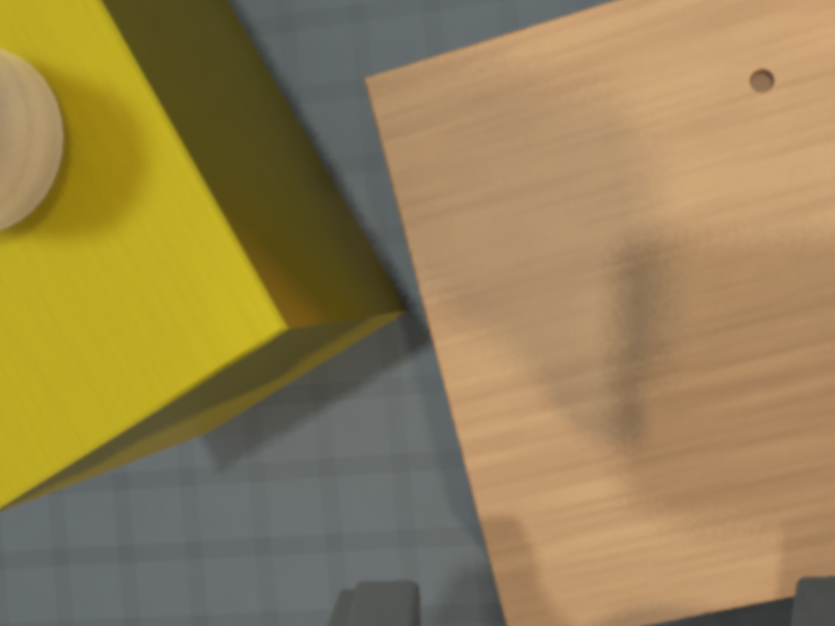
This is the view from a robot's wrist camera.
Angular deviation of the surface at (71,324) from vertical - 90 degrees
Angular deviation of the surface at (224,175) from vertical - 0 degrees
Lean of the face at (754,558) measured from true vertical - 90 degrees
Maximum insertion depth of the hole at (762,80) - 0.003 m
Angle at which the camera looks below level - 76 degrees
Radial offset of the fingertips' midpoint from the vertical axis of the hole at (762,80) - 0.086 m
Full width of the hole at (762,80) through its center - 0.004 m
